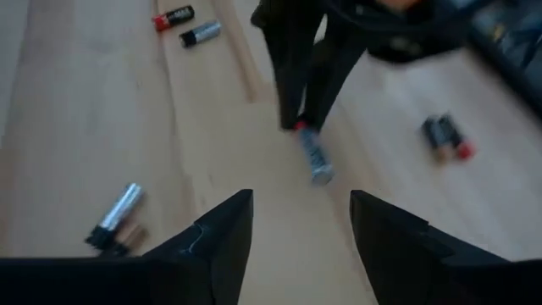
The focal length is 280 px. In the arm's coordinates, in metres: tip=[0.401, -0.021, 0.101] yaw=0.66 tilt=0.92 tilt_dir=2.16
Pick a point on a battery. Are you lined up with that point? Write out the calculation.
Battery: pixel (200, 34)
Going straight down, the gripper lands at: (272, 258)
Error right in the picture ≈ -0.085 m
Error up in the picture ≈ 0.232 m
Picture right, in the arm's axes = (cos(yaw), sin(yaw)) = (cos(0.66), sin(0.66)) = (0.790, 0.613)
Picture up, in the arm's axes = (-sin(yaw), cos(yaw)) = (-0.613, 0.790)
Move = error right × picture right + error up × picture up = -0.085 × (0.790, 0.613) + 0.232 × (-0.613, 0.790) = (-0.209, 0.131) m
New position = tip + move = (0.401, -0.021) + (-0.209, 0.131) = (0.192, 0.110) m
Distance to move = √((-0.209)² + 0.131²) = 0.247 m
Lined up (within 0.02 m)? 0.247 ≥ 0.02, so no
